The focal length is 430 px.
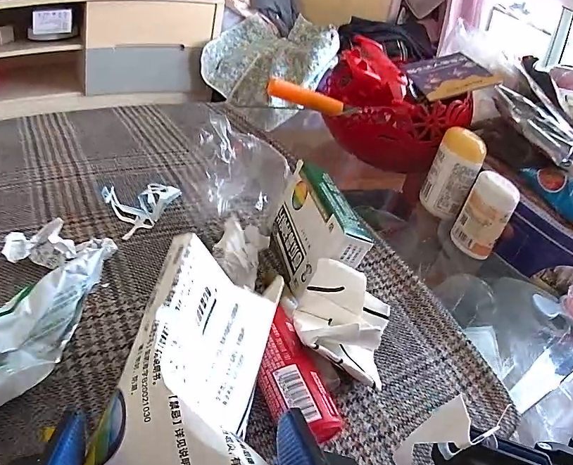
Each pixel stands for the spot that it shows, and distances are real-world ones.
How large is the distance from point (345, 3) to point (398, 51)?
0.318 meters

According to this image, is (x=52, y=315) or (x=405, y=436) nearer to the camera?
(x=52, y=315)

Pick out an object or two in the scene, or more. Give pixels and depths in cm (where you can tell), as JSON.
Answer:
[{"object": "red packet", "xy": [296, 381], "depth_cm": 21.4}, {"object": "white medicine box", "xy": [191, 420]}]

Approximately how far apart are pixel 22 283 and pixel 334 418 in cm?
21.5

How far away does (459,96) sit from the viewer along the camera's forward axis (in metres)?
0.484

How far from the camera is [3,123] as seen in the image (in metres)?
0.437

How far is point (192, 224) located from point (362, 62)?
33.8 cm

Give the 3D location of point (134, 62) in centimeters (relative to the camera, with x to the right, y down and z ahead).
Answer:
(-49.8, -62.2, 140.0)

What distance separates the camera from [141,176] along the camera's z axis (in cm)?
39.0

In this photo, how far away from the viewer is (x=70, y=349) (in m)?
0.220

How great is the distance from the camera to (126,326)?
0.246 m

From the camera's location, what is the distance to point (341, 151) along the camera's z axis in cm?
57.8

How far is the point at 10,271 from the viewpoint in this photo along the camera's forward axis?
0.255 meters

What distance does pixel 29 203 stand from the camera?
32.0cm

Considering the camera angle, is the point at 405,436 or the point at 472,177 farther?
the point at 472,177

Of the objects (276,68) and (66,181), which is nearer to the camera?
(66,181)

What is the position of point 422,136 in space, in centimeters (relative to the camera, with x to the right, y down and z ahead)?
(15.9, -11.3, 47.8)

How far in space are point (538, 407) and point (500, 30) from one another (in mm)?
2281
